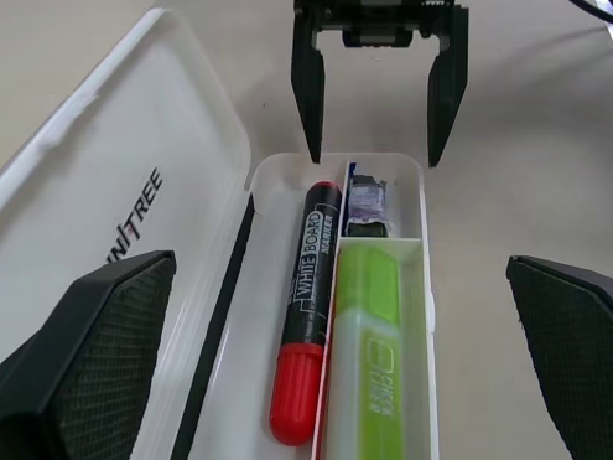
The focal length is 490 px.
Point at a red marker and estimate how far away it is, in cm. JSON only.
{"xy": [299, 373], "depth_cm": 18.2}
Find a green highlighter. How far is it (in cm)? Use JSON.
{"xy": [364, 442], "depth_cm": 15.7}
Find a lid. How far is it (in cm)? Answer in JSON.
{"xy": [135, 169], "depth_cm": 18.6}
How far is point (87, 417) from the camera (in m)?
0.064
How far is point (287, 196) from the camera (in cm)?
26.1
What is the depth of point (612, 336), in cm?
6.9
